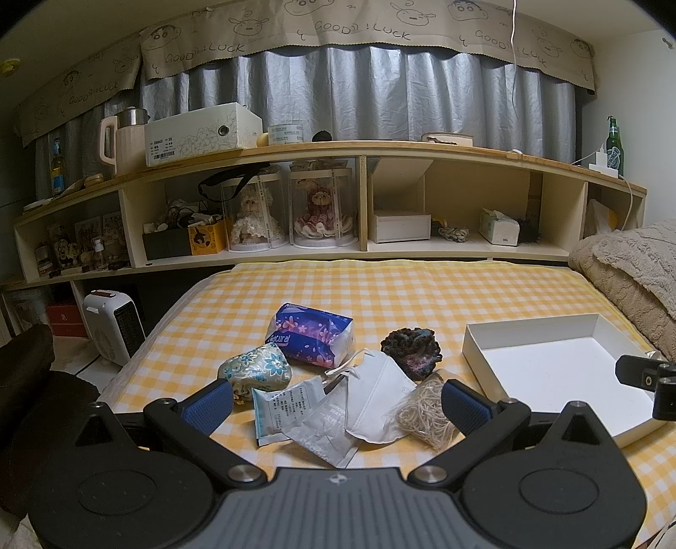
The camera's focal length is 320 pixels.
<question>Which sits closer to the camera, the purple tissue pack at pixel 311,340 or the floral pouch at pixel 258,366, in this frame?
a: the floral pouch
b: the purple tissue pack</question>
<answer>a</answer>
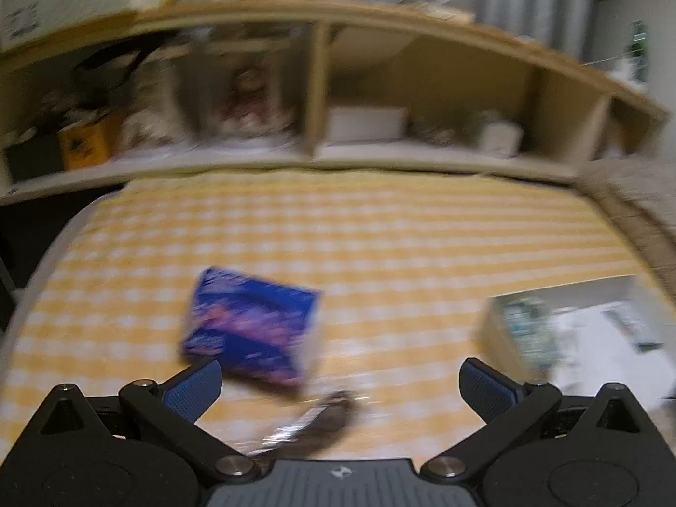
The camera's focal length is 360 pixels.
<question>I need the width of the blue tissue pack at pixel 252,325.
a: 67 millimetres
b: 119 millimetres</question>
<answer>b</answer>
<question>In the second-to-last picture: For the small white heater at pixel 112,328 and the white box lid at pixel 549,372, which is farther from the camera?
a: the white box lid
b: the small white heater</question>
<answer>b</answer>
